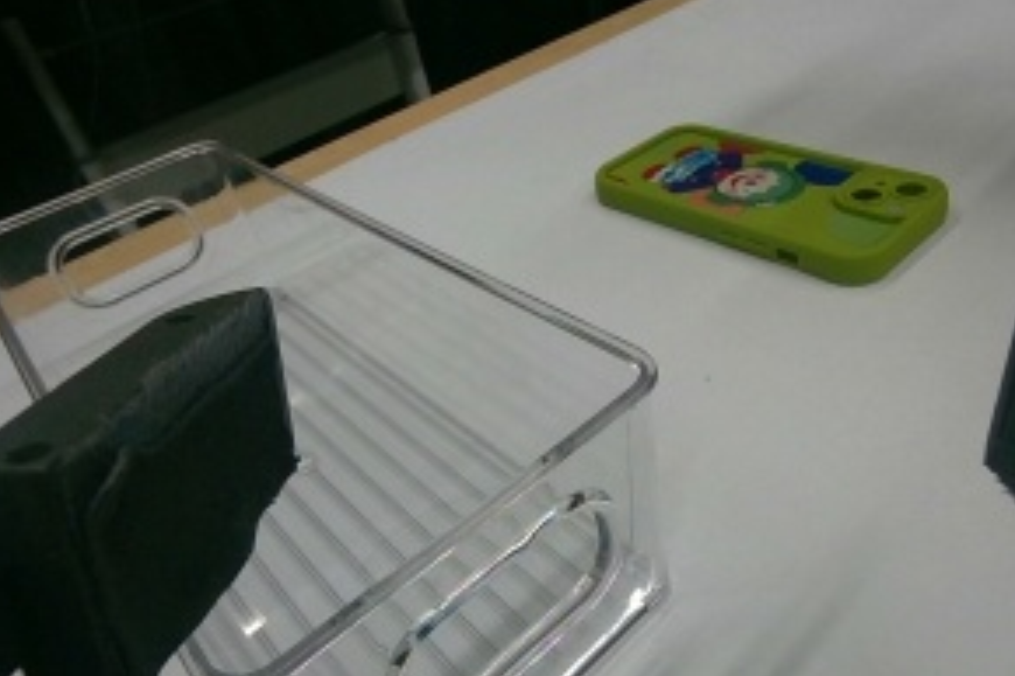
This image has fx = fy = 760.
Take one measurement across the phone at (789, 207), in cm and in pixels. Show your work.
Physical size ≈ 15.3 cm
Edge pixels: (605, 167), (923, 237)
Size in the image = √((923 − 605)² + (237 − 167)²) = 326 px
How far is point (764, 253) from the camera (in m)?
0.313
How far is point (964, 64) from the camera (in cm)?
44.7
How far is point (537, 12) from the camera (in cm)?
252.1
